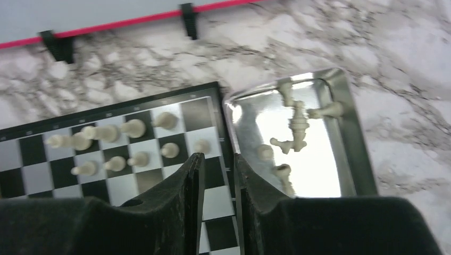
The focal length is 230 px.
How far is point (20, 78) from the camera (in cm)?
27.7
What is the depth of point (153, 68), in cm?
26.7
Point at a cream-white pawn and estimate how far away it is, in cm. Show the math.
Position in the image: (133, 127)
Opposite edges: (120, 128), (145, 128)
Apparent size = 145 - 120 = 25 px
Real size ~ 2.6 cm
Depth = focal length * real size / apparent size = 230 * 2.6 / 25 = 23.9 cm
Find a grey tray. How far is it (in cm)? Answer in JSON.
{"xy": [331, 164], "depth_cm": 24.9}
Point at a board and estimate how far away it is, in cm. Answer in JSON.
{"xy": [36, 164], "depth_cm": 25.4}
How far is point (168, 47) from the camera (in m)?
0.267
